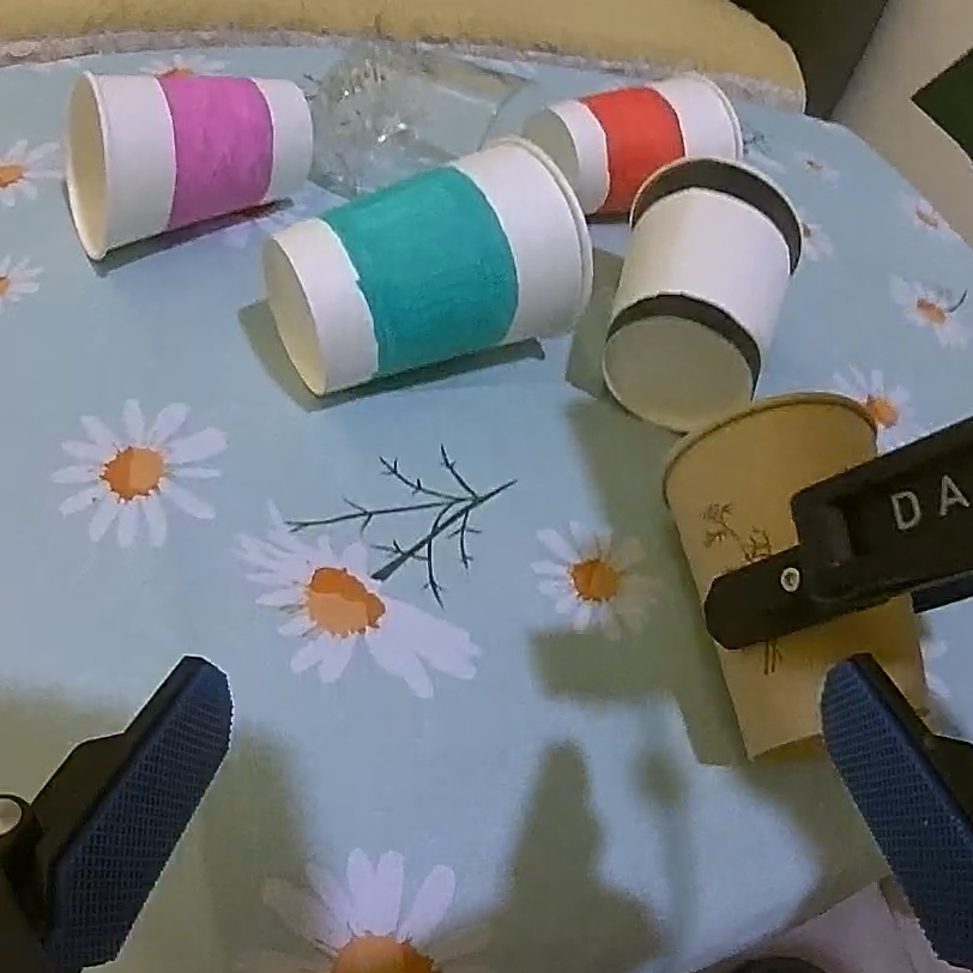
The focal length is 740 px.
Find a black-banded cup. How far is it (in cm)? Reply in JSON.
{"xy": [702, 290], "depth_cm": 23.4}
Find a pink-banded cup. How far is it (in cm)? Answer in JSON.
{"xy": [186, 161], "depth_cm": 23.0}
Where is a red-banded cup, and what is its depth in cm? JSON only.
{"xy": [634, 140], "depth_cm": 31.0}
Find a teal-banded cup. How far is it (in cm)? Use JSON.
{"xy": [427, 280], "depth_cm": 21.1}
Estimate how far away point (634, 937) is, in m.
0.15
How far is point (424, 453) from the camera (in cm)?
23.2
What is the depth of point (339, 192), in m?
0.31
